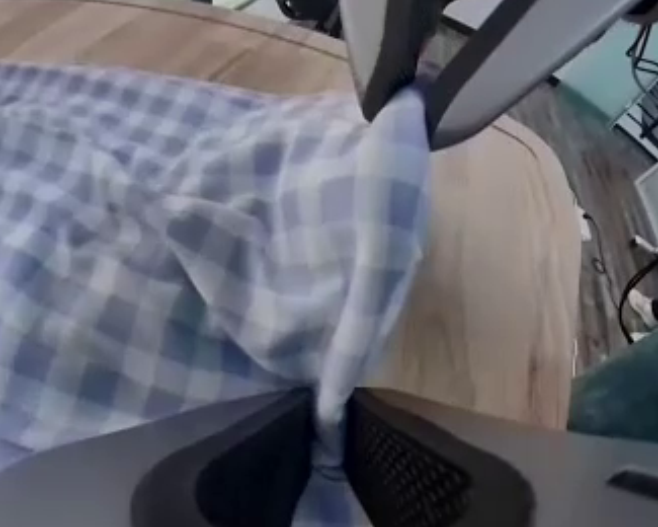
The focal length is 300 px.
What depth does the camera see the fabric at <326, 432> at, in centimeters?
10.7 centimeters.
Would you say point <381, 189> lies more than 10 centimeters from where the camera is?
No.
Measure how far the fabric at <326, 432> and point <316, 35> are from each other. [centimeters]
29.6 centimeters.
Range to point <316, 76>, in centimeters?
20.4 centimeters.
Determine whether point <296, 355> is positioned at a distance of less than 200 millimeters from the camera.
Yes.
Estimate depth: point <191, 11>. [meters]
0.214 meters.
